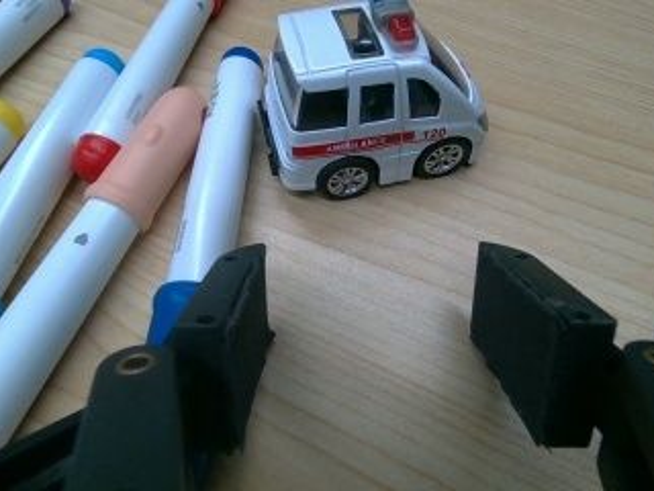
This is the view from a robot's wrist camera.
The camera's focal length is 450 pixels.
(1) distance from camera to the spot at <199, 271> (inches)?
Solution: I'd say 3.9in.
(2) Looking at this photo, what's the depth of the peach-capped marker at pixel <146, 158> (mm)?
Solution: That's 123mm.
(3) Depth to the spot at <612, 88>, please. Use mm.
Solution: That's 153mm.
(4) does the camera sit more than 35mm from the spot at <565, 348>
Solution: yes
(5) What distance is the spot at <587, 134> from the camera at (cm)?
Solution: Roughly 14.2cm.
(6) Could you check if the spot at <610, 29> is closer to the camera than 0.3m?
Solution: yes
